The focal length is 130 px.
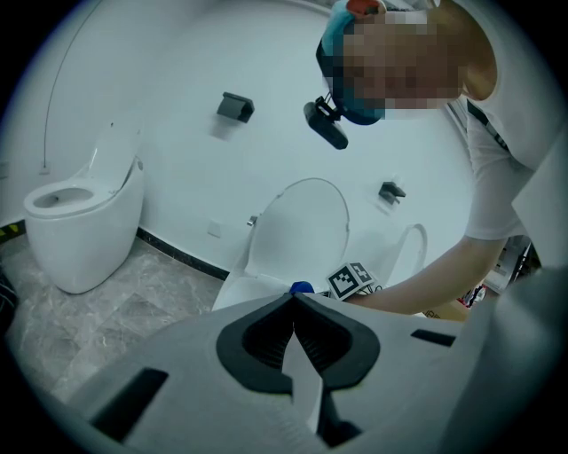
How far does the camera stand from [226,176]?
69.2 centimetres

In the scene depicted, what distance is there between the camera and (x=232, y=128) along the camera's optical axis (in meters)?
0.625

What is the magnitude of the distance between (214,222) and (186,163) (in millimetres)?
398

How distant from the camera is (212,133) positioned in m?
0.618

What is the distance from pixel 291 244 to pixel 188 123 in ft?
3.051

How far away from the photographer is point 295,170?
2.377ft

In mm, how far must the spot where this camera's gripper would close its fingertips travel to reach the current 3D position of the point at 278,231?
357

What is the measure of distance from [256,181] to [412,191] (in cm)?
119.8

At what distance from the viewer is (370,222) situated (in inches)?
33.82

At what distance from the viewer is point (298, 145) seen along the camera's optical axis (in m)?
0.691

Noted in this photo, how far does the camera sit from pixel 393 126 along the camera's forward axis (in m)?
0.700

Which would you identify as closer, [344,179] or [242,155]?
[242,155]

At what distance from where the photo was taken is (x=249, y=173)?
2.303 ft

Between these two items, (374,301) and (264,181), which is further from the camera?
(264,181)

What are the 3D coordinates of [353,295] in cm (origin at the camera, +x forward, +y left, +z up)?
(24.8, -13.7, -14.4)

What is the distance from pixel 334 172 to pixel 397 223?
676 millimetres

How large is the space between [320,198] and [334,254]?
0.721 ft

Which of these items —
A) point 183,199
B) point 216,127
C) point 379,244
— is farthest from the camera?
point 379,244

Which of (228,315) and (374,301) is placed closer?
(228,315)

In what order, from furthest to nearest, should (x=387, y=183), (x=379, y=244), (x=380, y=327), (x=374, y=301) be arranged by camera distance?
(x=379, y=244)
(x=387, y=183)
(x=374, y=301)
(x=380, y=327)

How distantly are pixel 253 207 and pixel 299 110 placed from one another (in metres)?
0.637

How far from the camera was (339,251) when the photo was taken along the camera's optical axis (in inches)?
19.75

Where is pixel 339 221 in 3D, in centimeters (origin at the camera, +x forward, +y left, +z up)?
(49.4, -19.5, 2.4)

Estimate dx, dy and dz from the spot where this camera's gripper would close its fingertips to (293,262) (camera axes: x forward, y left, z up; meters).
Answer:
(0.369, -0.010, -0.076)

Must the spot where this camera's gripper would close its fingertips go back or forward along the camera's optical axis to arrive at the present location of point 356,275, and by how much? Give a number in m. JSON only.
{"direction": "forward", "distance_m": 0.142}

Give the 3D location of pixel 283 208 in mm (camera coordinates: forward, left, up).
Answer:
(460, 17, 65)

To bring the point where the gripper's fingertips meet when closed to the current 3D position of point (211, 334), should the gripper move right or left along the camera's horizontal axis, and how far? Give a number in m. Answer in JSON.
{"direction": "left", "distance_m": 0.046}
